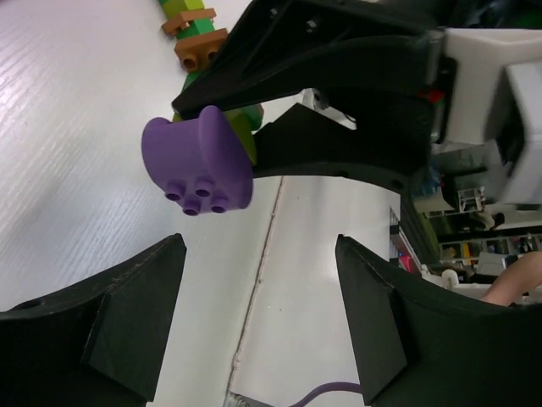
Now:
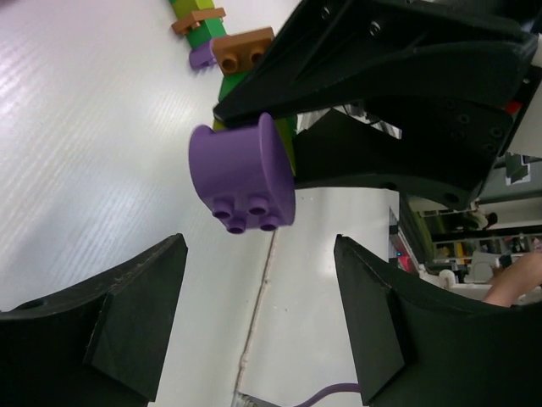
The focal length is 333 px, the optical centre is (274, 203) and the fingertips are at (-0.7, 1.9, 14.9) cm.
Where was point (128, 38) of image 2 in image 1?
[117, 39]
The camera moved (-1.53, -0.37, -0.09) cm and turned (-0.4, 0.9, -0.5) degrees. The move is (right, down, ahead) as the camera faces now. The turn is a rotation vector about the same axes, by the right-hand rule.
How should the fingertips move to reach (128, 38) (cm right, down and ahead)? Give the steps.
Same point in image 1: (117, 39)
Lens distortion: small
Without the rotation = (117, 39) rotated by (0.4, -0.9, 0.5) degrees = (111, 33)
Parallax in x = 111 - 128 = -17 px
Pixels from centre = 111 - 274 = -163 px
Depth = (focal length · move right - pixels from centre · move ahead) / parallax = (333 · (-1.53) - (-163) · (-0.09)) / (-17) = (-509.49 - 14.67) / (-17) = -524.16 / (-17) = 30.8 cm
Right of the camera ≈ -13.7 cm
Down from the camera ≈ -15.5 cm
Offset = (right, down, depth) - fingertips = (-13.7, -15.5, 30.8) - (-0.7, 1.9, 14.9) = (-13.0, -17.4, 15.9) cm
Would closing now pinch that exact spot? no
